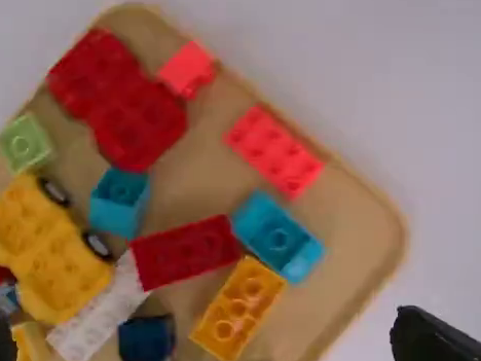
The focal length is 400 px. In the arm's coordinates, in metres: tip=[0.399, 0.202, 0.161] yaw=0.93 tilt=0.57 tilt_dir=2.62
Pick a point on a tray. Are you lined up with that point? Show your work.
Tray: at (358, 213)
Going straight down, the gripper lands at: (224, 268)
Offset right in the picture ≈ 0.091 m
Offset up in the picture ≈ 0.034 m
Picture right, in the arm's axes = (cos(yaw), sin(yaw)) = (cos(0.93), sin(0.93)) = (0.598, 0.802)
Picture up, in the arm's axes = (-sin(yaw), cos(yaw)) = (-0.802, 0.598)
Move = offset right · picture right + offset up · picture up = 0.091 · (0.598, 0.802) + 0.034 · (-0.802, 0.598) = (0.027, 0.093) m
Goal = tip + move = (0.399, 0.202) + (0.027, 0.093) = (0.426, 0.295) m
Length of the move = √(0.027² + 0.093²) = 0.097 m
Lined up (within 0.02 m)? 0.097 ≥ 0.02, so no
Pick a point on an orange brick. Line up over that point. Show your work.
Orange brick: at (239, 308)
Going straight down, the gripper lands at: (224, 268)
Offset right in the picture ≈ 0.009 m
Offset up in the picture ≈ -0.026 m
Picture right, in the arm's axes = (cos(yaw), sin(yaw)) = (cos(0.93), sin(0.93)) = (0.598, 0.802)
Picture up, in the arm's axes = (-sin(yaw), cos(yaw)) = (-0.802, 0.598)
Move = offset right · picture right + offset up · picture up = 0.009 · (0.598, 0.802) + (-0.026) · (-0.802, 0.598) = (0.026, -0.008) m
Goal = tip + move = (0.399, 0.202) + (0.026, -0.008) = (0.425, 0.194) m
Length of the move = √(0.026² + (-0.008)²) = 0.027 m
Lined up already (within 0.02 m)? 0.027 ≥ 0.02, so no
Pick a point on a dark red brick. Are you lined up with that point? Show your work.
Dark red brick: at (185, 254)
Going straight down, the gripper lands at: (224, 268)
Offset right in the picture ≈ -0.025 m
Offset up in the picture ≈ 0.009 m
Picture right, in the arm's axes = (cos(yaw), sin(yaw)) = (cos(0.93), sin(0.93)) = (0.598, 0.802)
Picture up, in the arm's axes = (-sin(yaw), cos(yaw)) = (-0.802, 0.598)
Move = offset right · picture right + offset up · picture up = -0.025 · (0.598, 0.802) + 0.009 · (-0.802, 0.598) = (-0.022, -0.015) m
Goal = tip + move = (0.399, 0.202) + (-0.022, -0.015) = (0.377, 0.187) m
Length of the move = √((-0.022)² + (-0.015)²) = 0.027 m
Lined up (within 0.02 m)? 0.027 ≥ 0.02, so no
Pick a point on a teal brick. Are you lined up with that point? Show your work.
Teal brick: at (278, 235)
Going straight down, the gripper lands at: (224, 268)
Offset right in the picture ≈ 0.034 m
Offset up in the picture ≈ 0.020 m
Picture right, in the arm's axes = (cos(yaw), sin(yaw)) = (cos(0.93), sin(0.93)) = (0.598, 0.802)
Picture up, in the arm's axes = (-sin(yaw), cos(yaw)) = (-0.802, 0.598)
Move = offset right · picture right + offset up · picture up = 0.034 · (0.598, 0.802) + 0.020 · (-0.802, 0.598) = (0.004, 0.039) m
Goal = tip + move = (0.399, 0.202) + (0.004, 0.039) = (0.403, 0.241) m
Length of the move = √(0.004² + 0.039²) = 0.039 m
Lined up (within 0.02 m)? 0.039 ≥ 0.02, so no
